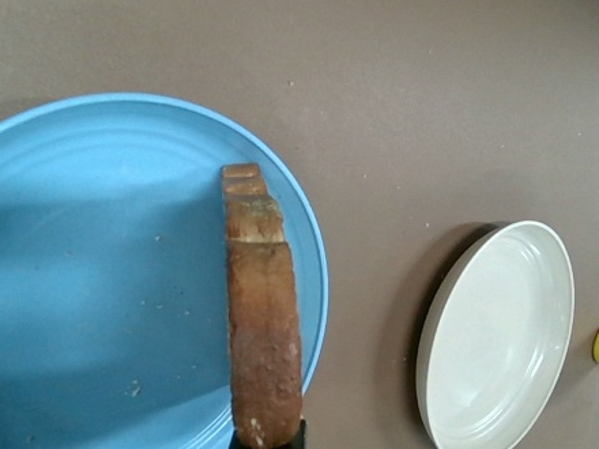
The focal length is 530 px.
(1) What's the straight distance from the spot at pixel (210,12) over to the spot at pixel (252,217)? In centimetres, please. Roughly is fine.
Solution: 14 cm.
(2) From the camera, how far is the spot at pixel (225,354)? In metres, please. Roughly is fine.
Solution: 0.27 m.
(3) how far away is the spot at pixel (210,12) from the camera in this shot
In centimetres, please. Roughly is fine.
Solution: 25 cm.
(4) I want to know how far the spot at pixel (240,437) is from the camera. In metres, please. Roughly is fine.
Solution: 0.14 m.
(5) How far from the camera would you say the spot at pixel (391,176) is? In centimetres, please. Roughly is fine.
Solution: 34 cm.
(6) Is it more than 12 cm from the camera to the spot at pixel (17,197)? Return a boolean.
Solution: True
